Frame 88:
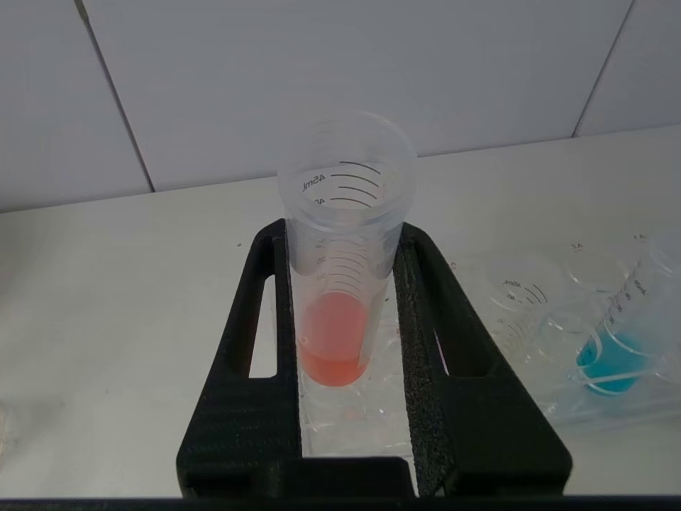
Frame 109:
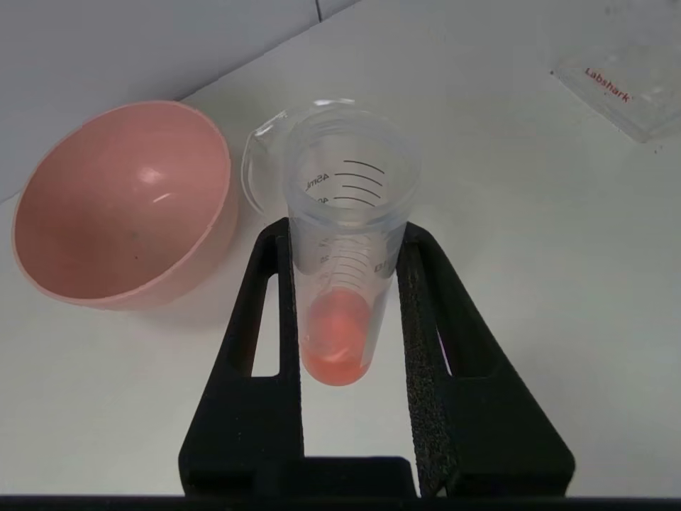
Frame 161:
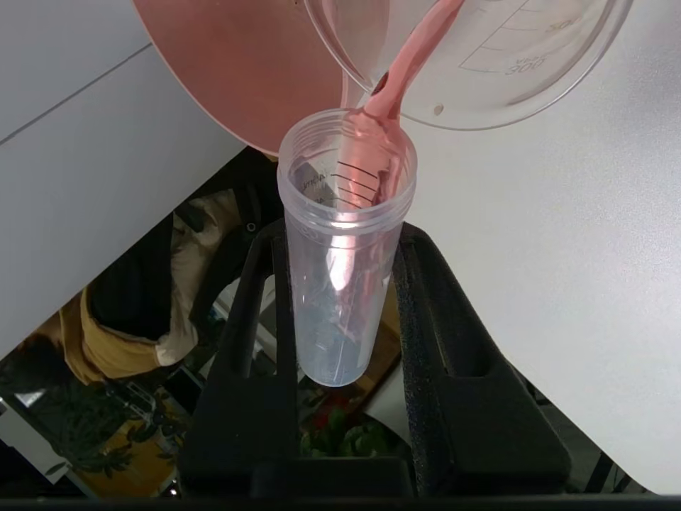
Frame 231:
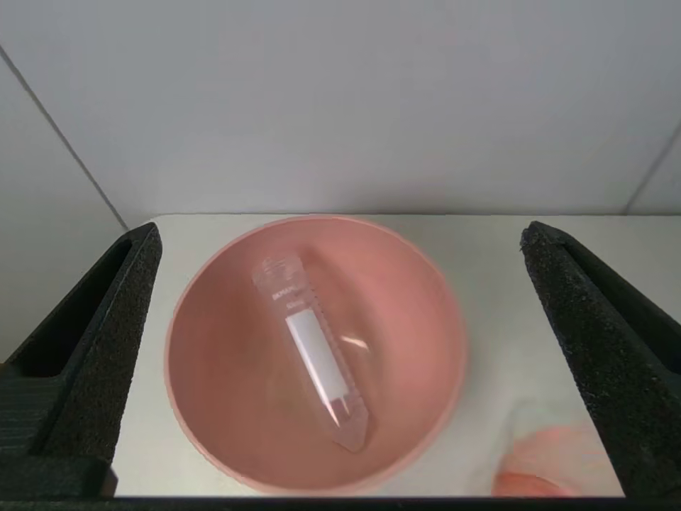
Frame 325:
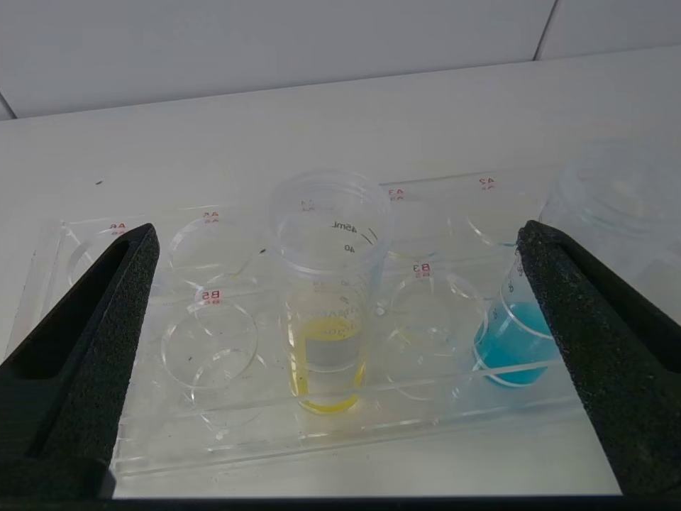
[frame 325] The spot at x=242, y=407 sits 20.5 centimetres from the camera.
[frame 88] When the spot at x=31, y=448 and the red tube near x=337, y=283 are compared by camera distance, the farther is the spot at x=31, y=448.
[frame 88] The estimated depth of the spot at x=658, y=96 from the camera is 44.2 centimetres.
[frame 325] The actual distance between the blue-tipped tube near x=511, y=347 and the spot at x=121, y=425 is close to 16.8 centimetres.
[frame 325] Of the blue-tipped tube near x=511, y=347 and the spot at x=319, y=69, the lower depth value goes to the blue-tipped tube near x=511, y=347.
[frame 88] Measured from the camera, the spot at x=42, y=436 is 26.5 centimetres away.
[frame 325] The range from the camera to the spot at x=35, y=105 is 31.7 centimetres.
